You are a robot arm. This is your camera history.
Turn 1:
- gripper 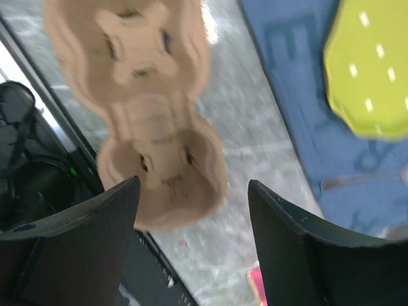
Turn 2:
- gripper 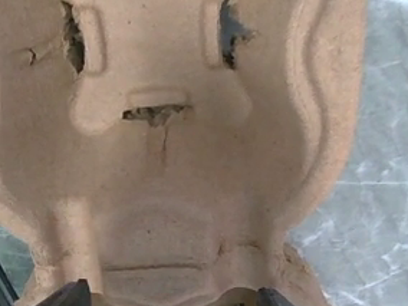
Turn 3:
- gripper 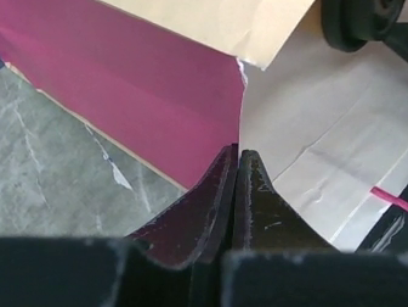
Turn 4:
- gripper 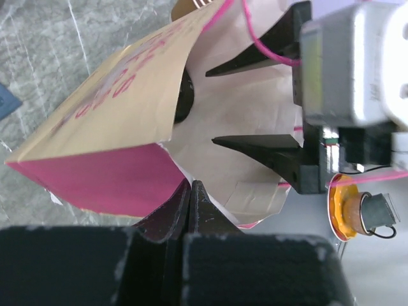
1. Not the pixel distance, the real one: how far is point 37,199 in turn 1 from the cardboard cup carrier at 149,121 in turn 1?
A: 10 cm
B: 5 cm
A
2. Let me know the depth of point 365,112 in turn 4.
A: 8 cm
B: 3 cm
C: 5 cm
A
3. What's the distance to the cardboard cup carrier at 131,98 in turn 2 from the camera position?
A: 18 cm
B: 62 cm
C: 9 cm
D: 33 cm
A
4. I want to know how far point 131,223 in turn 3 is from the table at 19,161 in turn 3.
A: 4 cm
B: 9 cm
B
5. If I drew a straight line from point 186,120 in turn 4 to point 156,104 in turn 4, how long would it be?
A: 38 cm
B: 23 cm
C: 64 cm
B
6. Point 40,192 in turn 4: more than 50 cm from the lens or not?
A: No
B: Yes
A
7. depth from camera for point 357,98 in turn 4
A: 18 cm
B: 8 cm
B
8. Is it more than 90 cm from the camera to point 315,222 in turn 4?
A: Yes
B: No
B
